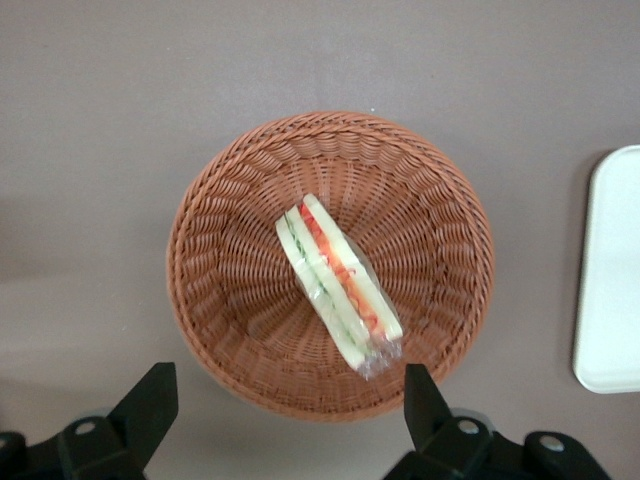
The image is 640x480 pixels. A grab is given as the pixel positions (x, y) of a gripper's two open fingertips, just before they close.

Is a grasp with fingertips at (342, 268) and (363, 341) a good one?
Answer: No

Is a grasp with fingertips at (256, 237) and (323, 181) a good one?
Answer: No

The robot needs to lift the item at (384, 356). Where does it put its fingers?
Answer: [[314, 322], [388, 280]]

